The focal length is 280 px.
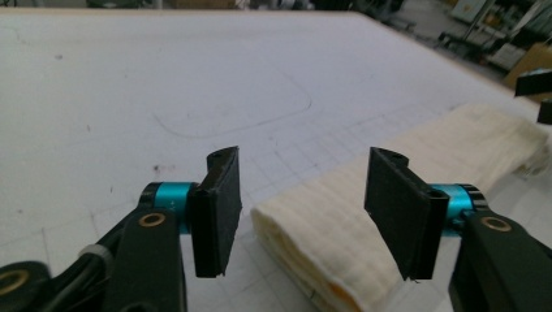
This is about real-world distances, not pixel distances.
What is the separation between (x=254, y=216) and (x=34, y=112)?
164 mm

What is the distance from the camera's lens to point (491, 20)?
11.178 ft

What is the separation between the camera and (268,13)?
0.449 m

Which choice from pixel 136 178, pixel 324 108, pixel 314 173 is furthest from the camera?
pixel 324 108

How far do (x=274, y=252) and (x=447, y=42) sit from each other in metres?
3.628

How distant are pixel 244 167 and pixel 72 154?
0.338 feet

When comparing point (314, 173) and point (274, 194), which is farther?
point (314, 173)

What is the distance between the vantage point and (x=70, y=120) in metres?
0.186

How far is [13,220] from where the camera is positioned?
132mm

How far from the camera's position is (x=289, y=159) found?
0.206 m

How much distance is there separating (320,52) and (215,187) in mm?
343

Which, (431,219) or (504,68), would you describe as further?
(504,68)

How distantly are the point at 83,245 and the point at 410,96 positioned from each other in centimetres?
34.3

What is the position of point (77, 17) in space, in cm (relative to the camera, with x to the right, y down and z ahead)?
(-21.0, -14.7, 29.6)

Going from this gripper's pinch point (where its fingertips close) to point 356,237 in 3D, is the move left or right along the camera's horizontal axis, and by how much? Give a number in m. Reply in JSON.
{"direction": "right", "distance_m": 0.030}

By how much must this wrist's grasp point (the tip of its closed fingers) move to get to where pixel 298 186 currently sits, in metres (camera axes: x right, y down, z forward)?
(0.003, 0.010, 0.048)

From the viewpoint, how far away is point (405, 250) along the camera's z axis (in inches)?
2.96

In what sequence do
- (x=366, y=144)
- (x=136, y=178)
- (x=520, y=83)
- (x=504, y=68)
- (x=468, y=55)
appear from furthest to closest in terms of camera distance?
(x=468, y=55)
(x=504, y=68)
(x=520, y=83)
(x=366, y=144)
(x=136, y=178)

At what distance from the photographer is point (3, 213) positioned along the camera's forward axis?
0.437ft

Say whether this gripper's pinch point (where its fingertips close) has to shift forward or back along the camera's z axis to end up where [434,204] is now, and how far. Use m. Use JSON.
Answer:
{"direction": "back", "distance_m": 0.046}

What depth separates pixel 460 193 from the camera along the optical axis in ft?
0.248

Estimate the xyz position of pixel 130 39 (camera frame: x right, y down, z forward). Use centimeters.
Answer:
(-14.8, -11.9, 28.5)

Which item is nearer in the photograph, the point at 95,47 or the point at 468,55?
the point at 95,47

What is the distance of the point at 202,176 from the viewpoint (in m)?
0.177

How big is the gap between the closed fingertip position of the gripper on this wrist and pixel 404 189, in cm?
4.4

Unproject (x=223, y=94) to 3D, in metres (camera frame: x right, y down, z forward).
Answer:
(-0.047, -0.055, 0.249)

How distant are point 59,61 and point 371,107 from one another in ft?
0.940
